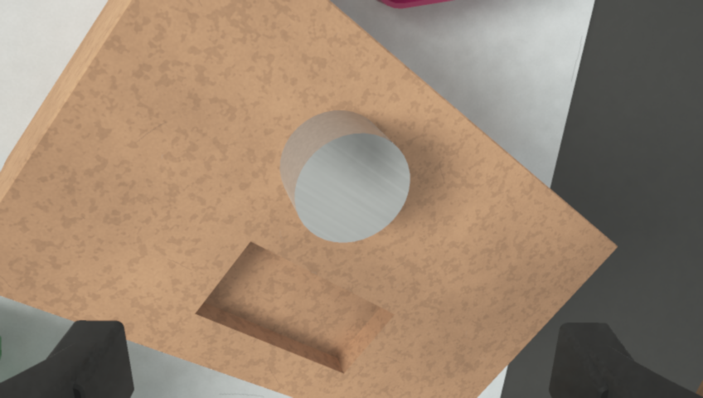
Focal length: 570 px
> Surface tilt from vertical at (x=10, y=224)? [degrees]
90
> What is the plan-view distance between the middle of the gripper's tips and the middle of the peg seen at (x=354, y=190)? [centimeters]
2
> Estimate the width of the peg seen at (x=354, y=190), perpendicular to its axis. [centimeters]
3
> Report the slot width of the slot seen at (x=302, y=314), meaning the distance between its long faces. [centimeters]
3
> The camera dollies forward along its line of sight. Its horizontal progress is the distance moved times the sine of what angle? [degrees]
33
